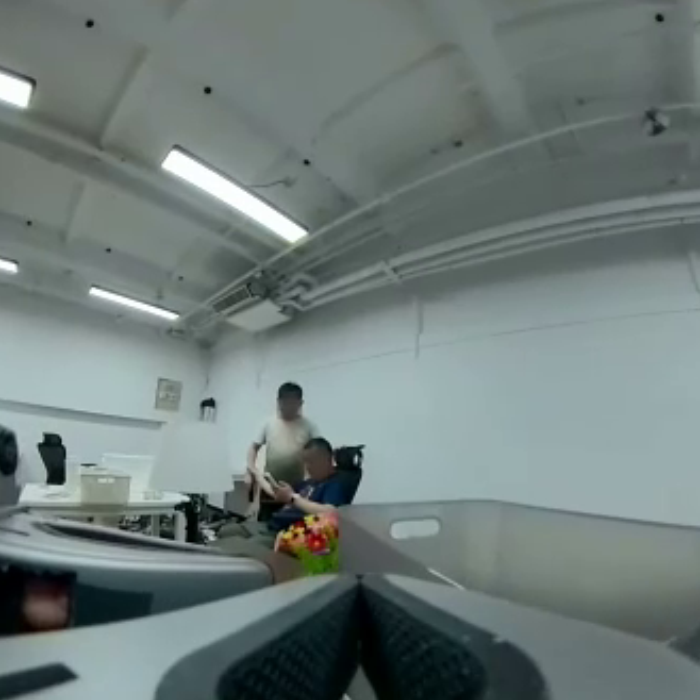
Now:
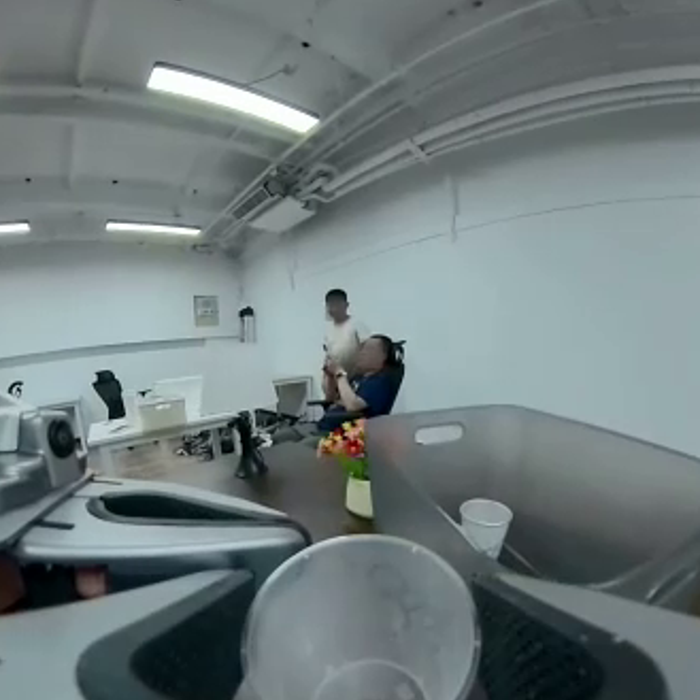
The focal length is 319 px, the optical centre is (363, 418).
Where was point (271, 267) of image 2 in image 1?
[239, 363]
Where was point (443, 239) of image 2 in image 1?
[406, 354]
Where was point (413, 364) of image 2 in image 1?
[370, 472]
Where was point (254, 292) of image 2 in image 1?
[219, 385]
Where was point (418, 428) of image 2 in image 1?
[392, 521]
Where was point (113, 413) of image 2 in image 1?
[52, 479]
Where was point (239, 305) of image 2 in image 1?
[202, 395]
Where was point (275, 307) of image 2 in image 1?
[237, 402]
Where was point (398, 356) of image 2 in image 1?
[357, 460]
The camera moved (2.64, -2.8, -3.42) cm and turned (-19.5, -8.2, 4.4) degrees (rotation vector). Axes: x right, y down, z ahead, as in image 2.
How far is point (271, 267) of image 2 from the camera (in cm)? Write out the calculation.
In image 1: (239, 363)
Lens distortion: too large to triangulate
Depth by eye ≈ 466.2 cm
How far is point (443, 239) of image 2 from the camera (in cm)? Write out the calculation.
In image 1: (406, 354)
Lens distortion: too large to triangulate
Depth by eye ≈ 268.5 cm
